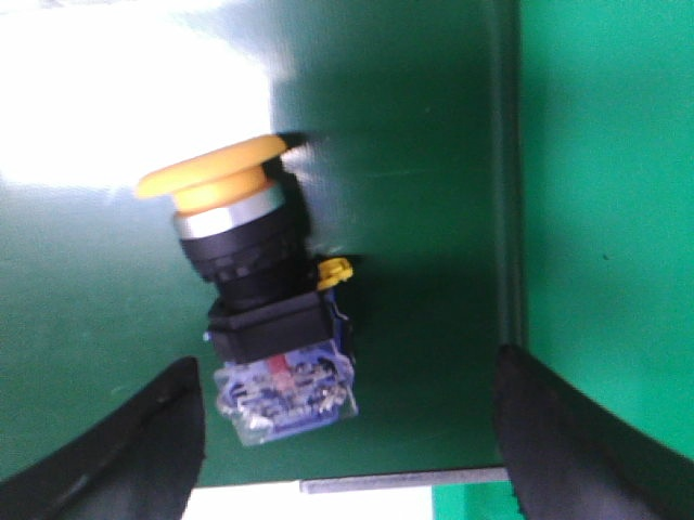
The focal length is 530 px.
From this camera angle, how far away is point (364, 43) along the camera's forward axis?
0.467 ft

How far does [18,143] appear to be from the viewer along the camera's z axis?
0.146 metres

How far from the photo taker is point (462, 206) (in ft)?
0.506

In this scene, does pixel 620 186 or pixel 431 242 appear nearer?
pixel 431 242

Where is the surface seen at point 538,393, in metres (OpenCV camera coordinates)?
(0.033, 0.025, 0.094)

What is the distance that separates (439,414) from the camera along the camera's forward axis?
0.550 feet

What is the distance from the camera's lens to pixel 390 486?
0.172 meters

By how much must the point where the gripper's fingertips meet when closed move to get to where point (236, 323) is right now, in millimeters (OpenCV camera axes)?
(-29, -13, 13)

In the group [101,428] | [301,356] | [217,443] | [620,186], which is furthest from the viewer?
[620,186]

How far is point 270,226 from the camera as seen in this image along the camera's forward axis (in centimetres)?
13.0

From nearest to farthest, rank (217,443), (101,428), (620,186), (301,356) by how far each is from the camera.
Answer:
(101,428)
(301,356)
(217,443)
(620,186)

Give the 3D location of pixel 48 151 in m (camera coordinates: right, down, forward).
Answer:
(-0.083, -0.027, 0.147)

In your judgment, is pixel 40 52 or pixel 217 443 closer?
pixel 40 52

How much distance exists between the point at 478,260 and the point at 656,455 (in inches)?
3.47

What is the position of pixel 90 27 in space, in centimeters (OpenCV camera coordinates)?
(-6.8, -5.8, 14.1)

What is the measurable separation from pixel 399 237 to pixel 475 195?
2.5cm

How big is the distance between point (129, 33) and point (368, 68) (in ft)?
0.208

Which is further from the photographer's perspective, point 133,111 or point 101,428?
point 133,111

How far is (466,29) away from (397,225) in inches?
2.21

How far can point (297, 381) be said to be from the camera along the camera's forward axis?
0.139m

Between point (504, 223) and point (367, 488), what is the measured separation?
3.74 inches

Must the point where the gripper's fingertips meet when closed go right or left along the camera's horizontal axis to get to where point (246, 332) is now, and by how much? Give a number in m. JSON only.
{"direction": "left", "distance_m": 0.026}

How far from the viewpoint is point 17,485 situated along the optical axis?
0.227 feet

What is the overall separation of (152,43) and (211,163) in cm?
4.5

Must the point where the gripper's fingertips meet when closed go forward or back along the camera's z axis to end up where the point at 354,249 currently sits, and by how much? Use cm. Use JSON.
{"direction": "forward", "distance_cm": 3.8}

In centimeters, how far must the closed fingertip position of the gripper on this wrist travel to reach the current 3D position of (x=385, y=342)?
4.6

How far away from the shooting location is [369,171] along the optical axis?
0.493 feet
